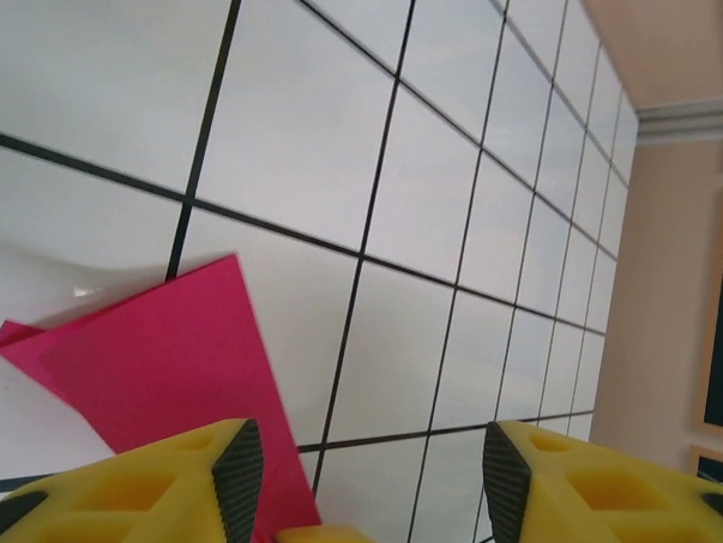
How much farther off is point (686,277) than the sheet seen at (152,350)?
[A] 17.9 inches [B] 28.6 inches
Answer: A
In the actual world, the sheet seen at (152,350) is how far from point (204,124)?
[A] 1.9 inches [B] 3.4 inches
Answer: B
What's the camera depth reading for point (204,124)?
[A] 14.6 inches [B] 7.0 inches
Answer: B
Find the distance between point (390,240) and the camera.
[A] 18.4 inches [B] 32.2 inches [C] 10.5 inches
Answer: C
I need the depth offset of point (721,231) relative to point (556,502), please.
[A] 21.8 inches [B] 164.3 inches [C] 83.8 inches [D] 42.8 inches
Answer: A
